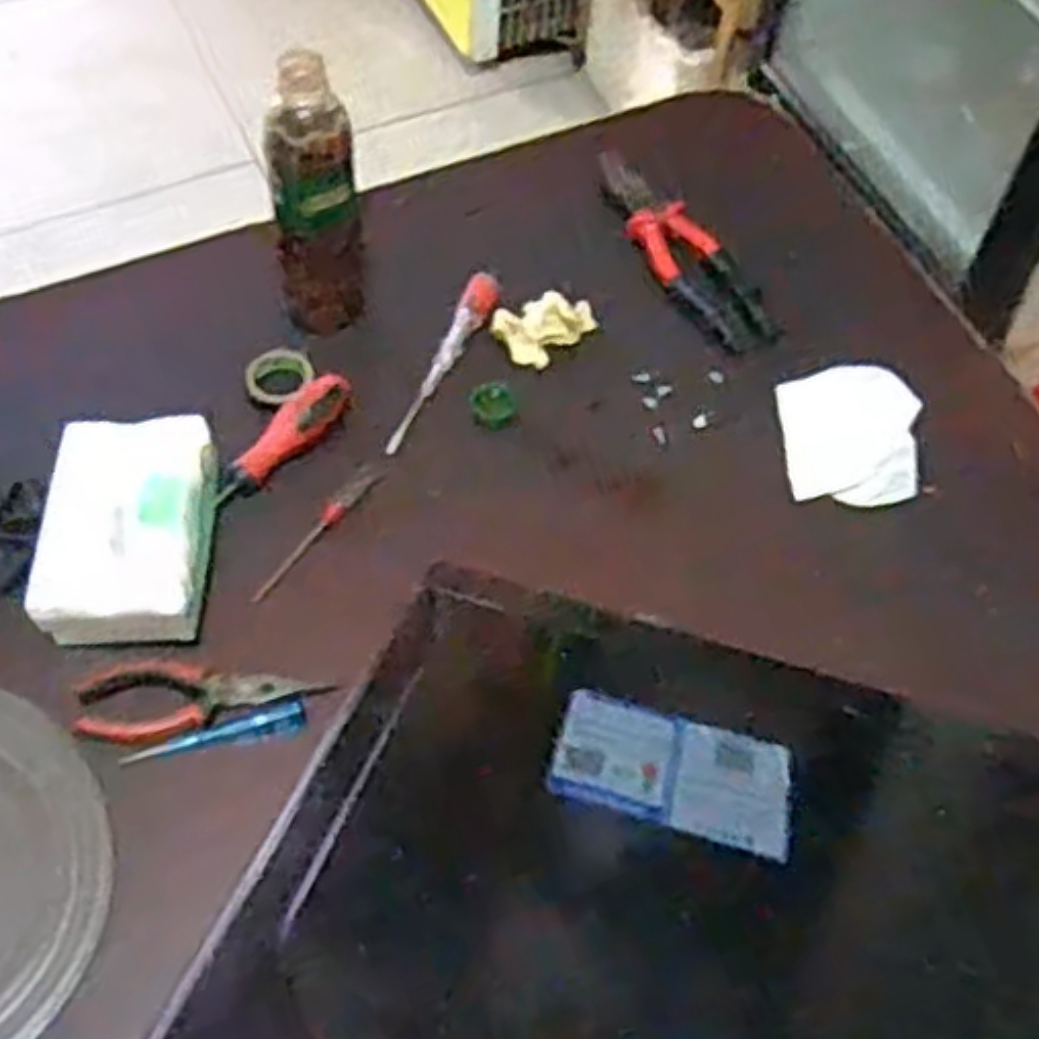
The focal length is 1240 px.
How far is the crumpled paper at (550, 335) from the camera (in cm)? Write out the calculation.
Edge pixels: (507, 358), (587, 301)
Physical size across the line of sight: about 7.2 cm
Size in the image = sqrt((587 - 507)^2 + (358 - 301)^2) = 98 px
Depth = focal length * physical size / size in the image = 1240 * 7.2 / 98 = 91.1 cm
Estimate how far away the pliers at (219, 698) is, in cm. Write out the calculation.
Edge pixels: (72, 729), (333, 688)
Physical size across the line of sight: about 16.2 cm
Size in the image = sqrt((333 - 72)^2 + (729 - 688)^2) = 264 px
Depth = focal length * physical size / size in the image = 1240 * 16.2 / 264 = 76.1 cm
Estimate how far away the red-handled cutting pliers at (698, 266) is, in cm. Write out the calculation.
Edge pixels: (599, 157), (760, 346)
Physical size across the line of sight: about 19.2 cm
Size in the image = sqrt((760 - 599)^2 + (346 - 157)^2) = 248 px
Depth = focal length * physical size / size in the image = 1240 * 19.2 / 248 = 96.0 cm
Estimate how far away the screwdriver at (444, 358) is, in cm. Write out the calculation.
Edge pixels: (498, 279), (383, 451)
Physical size across the line of sight: about 15.0 cm
Size in the image = sqrt((498 - 383)^2 + (451 - 279)^2) = 207 px
Depth = focal length * physical size / size in the image = 1240 * 15.0 / 207 = 89.9 cm
